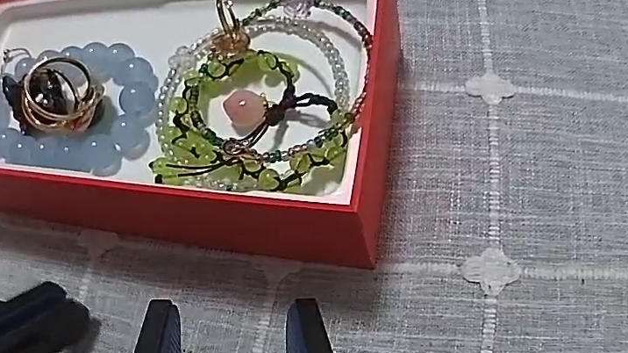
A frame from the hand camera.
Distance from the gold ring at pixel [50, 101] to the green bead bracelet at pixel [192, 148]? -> Close to 0.059 metres.
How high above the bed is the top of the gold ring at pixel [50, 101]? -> Its top is 0.050 metres up.
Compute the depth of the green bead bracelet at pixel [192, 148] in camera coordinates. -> It's 0.167 metres away.
